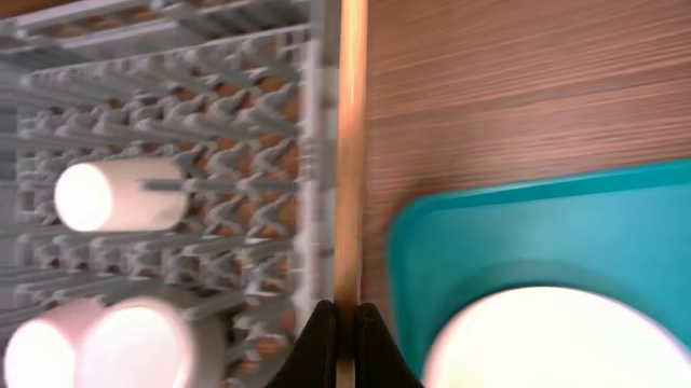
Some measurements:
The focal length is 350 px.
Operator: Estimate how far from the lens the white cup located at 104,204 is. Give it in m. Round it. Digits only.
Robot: 0.28
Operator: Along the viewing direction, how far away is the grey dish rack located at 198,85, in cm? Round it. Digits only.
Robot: 36
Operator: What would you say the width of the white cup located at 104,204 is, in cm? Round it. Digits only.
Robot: 6
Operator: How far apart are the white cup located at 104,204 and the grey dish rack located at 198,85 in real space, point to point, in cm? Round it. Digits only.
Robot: 15
